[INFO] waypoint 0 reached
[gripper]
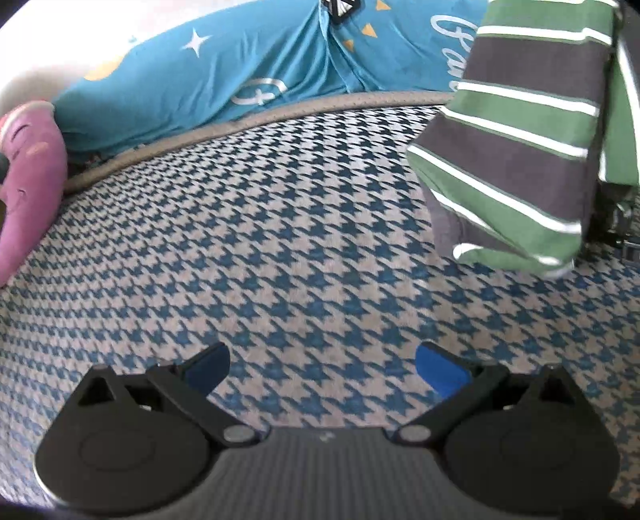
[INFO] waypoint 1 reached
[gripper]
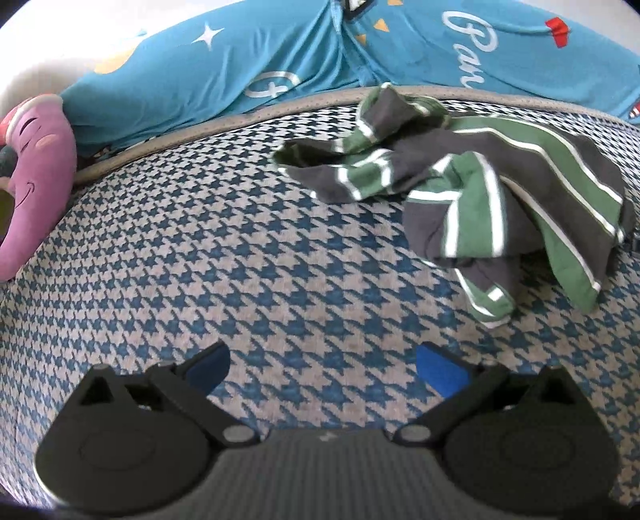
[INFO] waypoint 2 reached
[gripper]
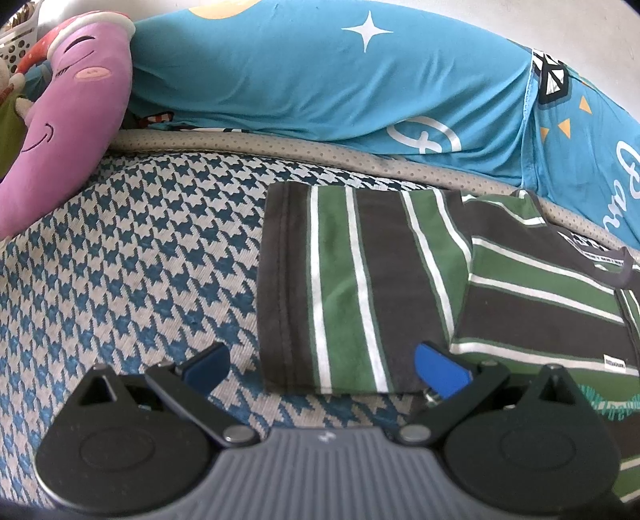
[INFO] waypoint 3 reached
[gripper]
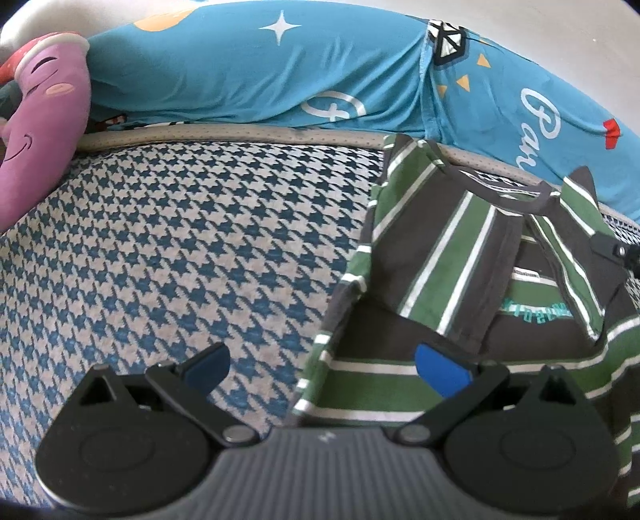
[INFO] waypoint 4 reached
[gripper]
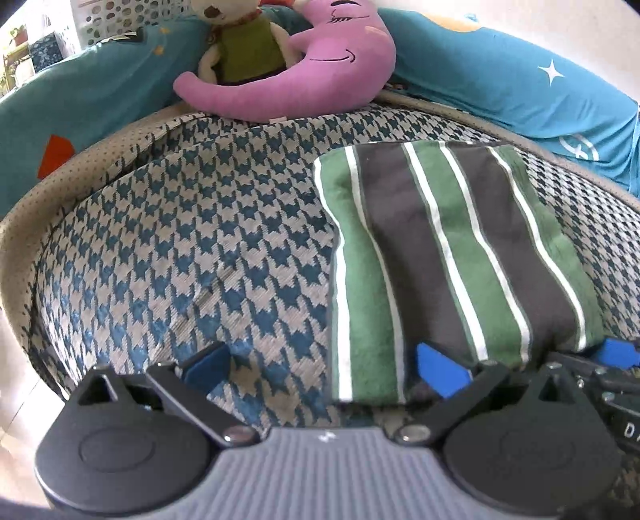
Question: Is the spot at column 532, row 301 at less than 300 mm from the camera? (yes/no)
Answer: Yes.

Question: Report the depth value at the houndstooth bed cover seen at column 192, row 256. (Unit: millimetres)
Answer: 191 mm.

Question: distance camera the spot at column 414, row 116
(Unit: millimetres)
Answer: 341 mm.

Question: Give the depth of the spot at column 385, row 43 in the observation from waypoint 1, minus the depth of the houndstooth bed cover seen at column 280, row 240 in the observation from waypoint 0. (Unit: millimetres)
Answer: 62 mm.

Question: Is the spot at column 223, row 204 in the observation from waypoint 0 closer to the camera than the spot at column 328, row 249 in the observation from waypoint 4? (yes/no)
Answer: No.

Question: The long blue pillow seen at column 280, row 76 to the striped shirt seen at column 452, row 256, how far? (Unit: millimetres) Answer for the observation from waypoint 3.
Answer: 282 mm.

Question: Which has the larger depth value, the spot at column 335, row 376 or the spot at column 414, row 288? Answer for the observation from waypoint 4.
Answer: The spot at column 414, row 288.

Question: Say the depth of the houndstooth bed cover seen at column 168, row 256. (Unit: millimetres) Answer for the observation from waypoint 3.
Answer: 216 mm.

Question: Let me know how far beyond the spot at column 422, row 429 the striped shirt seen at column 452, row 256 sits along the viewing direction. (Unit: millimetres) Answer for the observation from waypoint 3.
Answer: 173 mm.

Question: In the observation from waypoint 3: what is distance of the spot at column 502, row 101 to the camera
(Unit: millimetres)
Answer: 290 mm.

